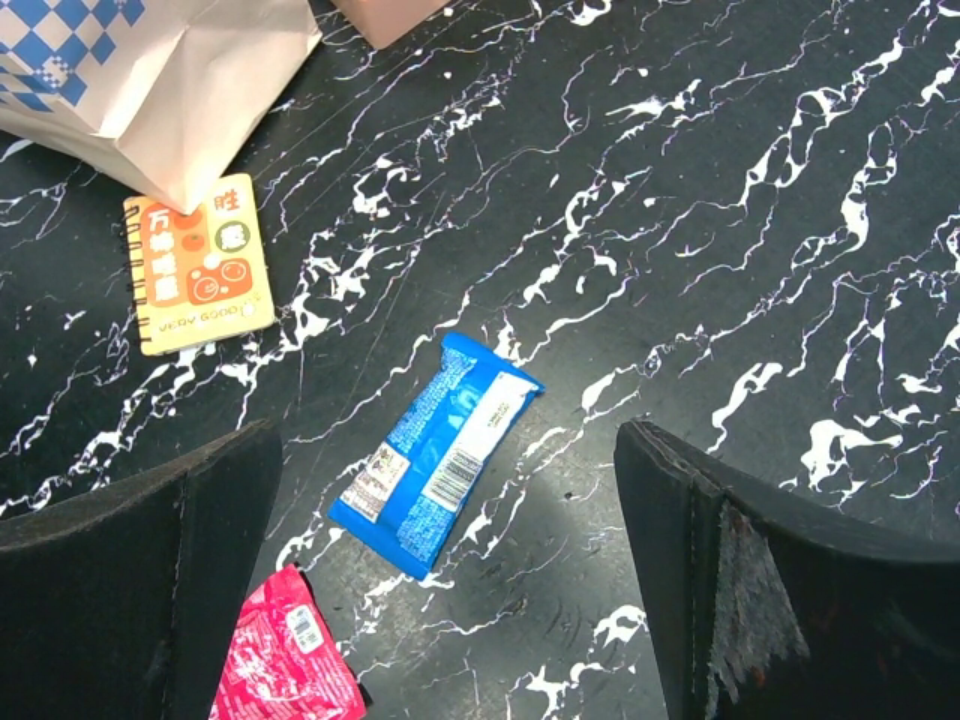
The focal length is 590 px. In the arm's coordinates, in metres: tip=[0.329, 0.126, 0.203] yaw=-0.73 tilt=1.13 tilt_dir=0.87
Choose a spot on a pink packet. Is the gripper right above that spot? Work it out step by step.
Pink packet: at (285, 671)
Spot straight below the gripper: (482, 475)
Gap right in the picture: about -0.105 m
Gap up in the picture: about -0.100 m
Picture right, in the arm's axes = (cos(yaw), sin(yaw)) = (cos(-0.73), sin(-0.73)) = (0.745, -0.667)
Picture up, in the arm's axes = (-sin(yaw), cos(yaw)) = (0.667, 0.745)
Move = gap right * picture right + gap up * picture up = -0.105 * (0.745, -0.667) + (-0.100) * (0.667, 0.745) = (-0.145, -0.004) m
Goal = tip + move = (0.329, 0.126) + (-0.145, -0.004) = (0.184, 0.122) m
Length of the move = sqrt((-0.145)^2 + (-0.004)^2) = 0.145 m
Lined up (within 0.02 m)? 0.145 >= 0.02, so no
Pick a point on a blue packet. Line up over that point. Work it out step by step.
Blue packet: at (401, 506)
Spot straight below the gripper: (482, 475)
Gap right in the picture: about -0.043 m
Gap up in the picture: about -0.016 m
Picture right, in the arm's axes = (cos(yaw), sin(yaw)) = (cos(-0.73), sin(-0.73)) = (0.745, -0.667)
Picture up, in the arm's axes = (-sin(yaw), cos(yaw)) = (0.667, 0.745)
Move = gap right * picture right + gap up * picture up = -0.043 * (0.745, -0.667) + (-0.016) * (0.667, 0.745) = (-0.043, 0.017) m
Goal = tip + move = (0.329, 0.126) + (-0.043, 0.017) = (0.286, 0.143) m
Length of the move = sqrt((-0.043)^2 + 0.017^2) = 0.046 m
Already lined up (within 0.02 m)? 0.046 >= 0.02, so no
